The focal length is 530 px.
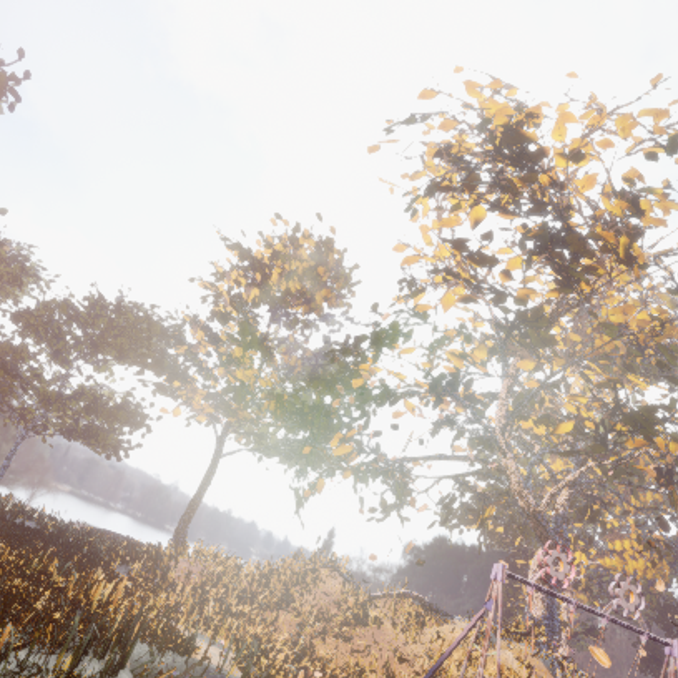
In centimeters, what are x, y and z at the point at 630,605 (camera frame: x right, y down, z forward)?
(809, 739, 1607)

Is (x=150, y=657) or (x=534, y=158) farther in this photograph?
(x=534, y=158)

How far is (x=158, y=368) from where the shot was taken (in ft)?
136

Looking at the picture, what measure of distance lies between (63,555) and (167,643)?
11.3 m

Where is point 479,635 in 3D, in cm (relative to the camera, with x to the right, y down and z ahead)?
(664, 1414, 2715)

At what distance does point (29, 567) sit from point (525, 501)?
75.4 feet

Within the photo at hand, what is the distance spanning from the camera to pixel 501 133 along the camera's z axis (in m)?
20.5

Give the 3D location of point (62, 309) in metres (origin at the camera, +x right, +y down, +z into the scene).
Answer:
(-22.11, -2.41, 40.81)

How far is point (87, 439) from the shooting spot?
43.0 m

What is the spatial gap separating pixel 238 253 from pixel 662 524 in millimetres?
37611

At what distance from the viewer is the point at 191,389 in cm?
4472

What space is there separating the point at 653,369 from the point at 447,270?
15633mm

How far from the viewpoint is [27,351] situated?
41.9m

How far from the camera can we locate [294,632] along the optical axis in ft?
84.1

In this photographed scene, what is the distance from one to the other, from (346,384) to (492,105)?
3251 cm

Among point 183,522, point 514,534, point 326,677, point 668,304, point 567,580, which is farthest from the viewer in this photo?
point 514,534

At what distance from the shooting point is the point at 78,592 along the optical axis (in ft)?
50.5

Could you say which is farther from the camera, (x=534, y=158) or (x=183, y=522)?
(x=183, y=522)

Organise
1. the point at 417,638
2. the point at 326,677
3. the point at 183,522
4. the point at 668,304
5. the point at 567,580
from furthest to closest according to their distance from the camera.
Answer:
the point at 183,522 → the point at 668,304 → the point at 417,638 → the point at 326,677 → the point at 567,580

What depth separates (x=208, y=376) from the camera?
4153 cm

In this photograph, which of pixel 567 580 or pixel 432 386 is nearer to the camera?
pixel 567 580

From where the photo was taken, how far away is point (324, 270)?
50571 mm

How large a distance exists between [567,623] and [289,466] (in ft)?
101
